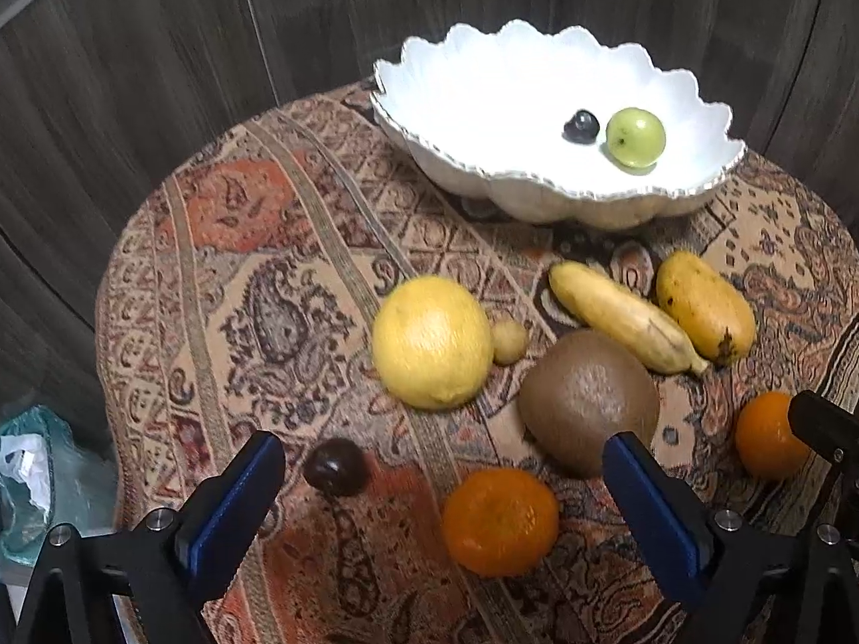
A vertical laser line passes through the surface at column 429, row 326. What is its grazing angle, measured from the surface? 82°
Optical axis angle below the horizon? 57°
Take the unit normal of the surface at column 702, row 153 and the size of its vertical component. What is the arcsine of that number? 32°
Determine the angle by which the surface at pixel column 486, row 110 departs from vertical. 75°
